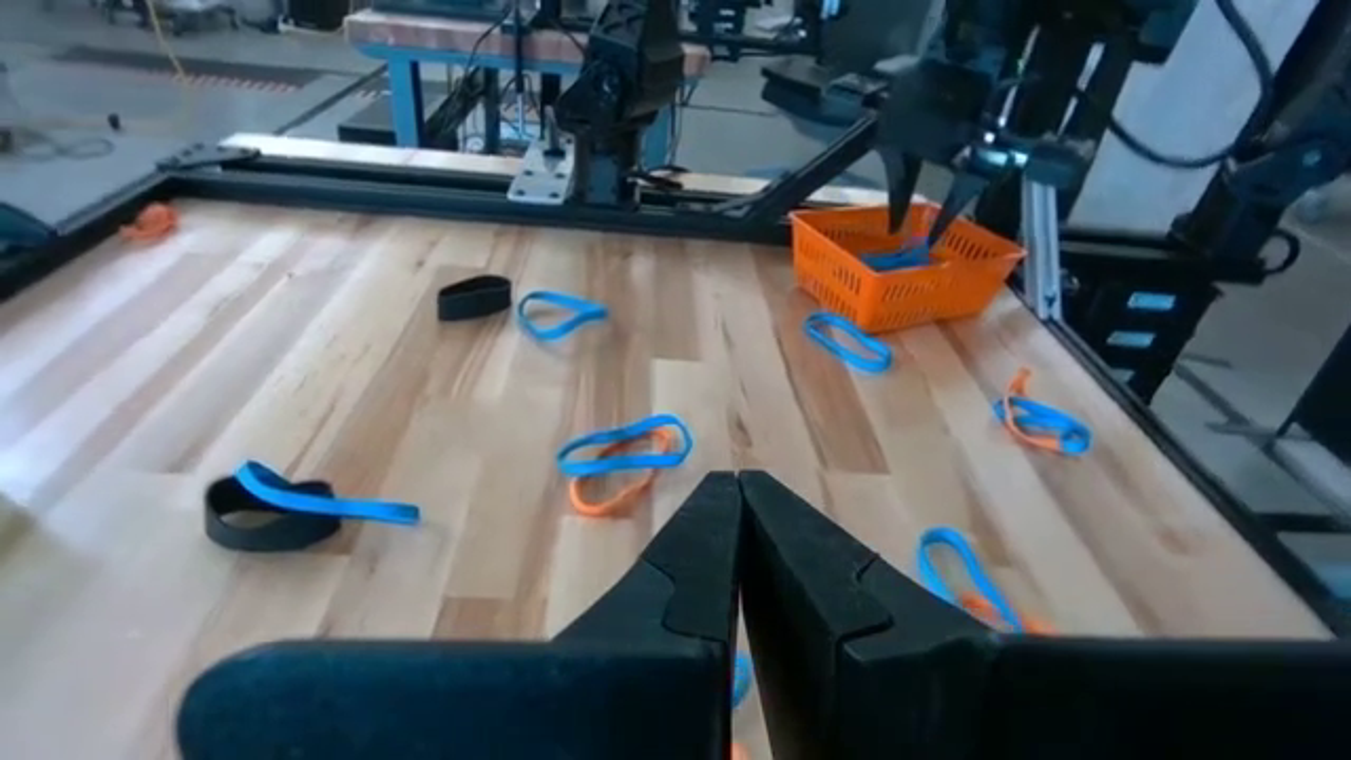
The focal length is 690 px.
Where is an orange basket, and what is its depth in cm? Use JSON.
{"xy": [944, 288], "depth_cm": 50.2}
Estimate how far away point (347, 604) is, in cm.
27.5
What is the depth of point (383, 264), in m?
0.517
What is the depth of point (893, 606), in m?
0.063
